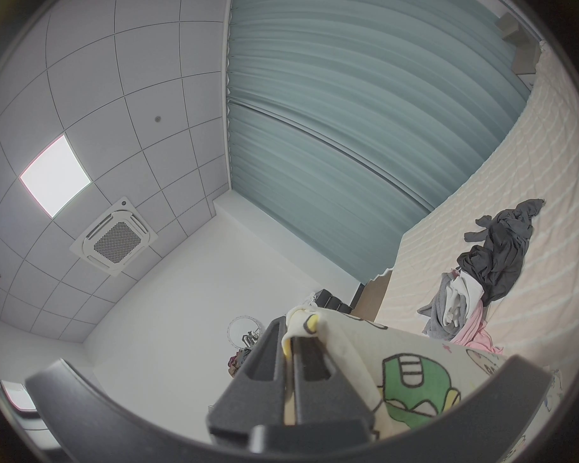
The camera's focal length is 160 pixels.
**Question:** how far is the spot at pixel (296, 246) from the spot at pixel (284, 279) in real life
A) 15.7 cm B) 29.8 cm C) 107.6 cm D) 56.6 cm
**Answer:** D

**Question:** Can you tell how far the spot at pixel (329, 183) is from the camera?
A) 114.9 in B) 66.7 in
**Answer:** B

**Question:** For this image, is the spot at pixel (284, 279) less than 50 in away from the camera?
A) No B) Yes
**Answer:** A

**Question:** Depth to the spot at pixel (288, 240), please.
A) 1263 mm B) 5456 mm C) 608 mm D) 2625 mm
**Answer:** D

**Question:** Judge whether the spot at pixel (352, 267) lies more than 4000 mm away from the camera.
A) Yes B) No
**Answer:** B

